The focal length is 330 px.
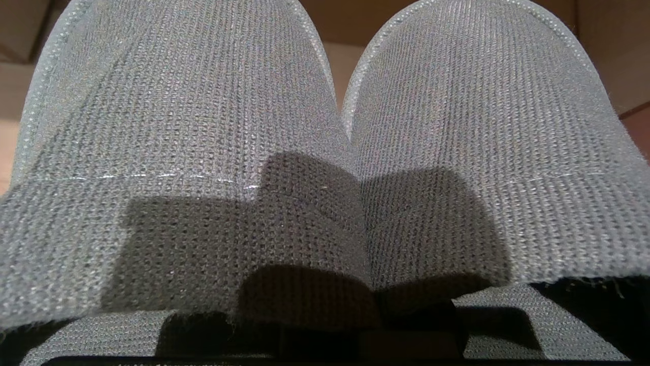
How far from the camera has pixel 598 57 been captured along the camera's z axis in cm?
65.6
